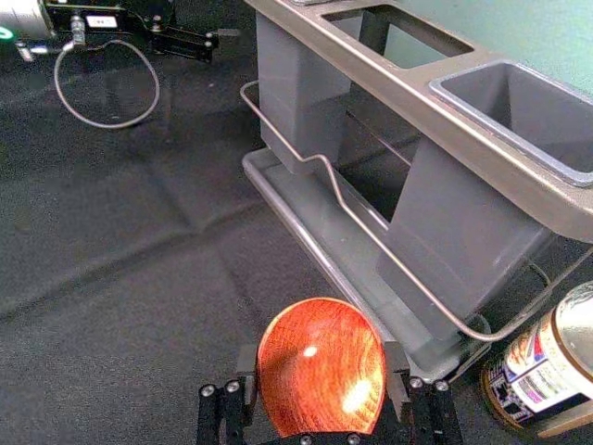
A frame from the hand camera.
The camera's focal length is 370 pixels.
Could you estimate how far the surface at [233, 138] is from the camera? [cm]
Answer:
It's roughly 37.2cm from the lens.
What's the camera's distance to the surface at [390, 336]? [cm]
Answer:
Approximately 22.6cm.
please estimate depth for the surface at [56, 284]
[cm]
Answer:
Roughly 25.9cm.
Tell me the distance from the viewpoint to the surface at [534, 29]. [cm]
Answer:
59.9cm or so.
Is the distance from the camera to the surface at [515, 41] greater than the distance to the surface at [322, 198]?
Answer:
yep
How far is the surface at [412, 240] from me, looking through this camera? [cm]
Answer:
That's 18.3cm.
